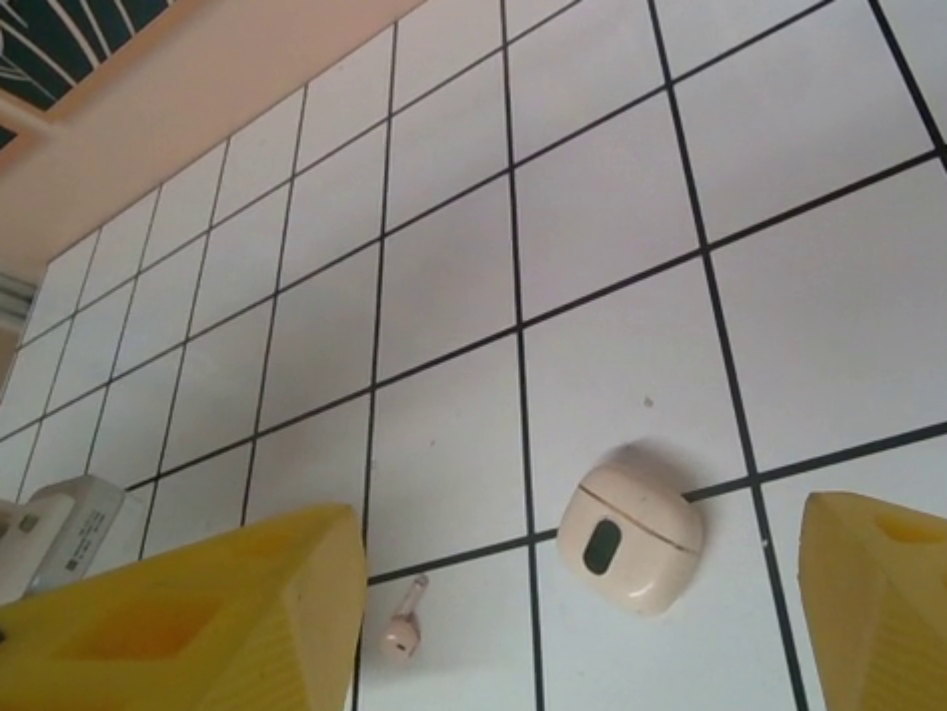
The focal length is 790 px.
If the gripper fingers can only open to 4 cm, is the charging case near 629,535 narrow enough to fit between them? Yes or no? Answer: No.
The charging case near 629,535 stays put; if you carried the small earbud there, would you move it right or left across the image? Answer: Right.
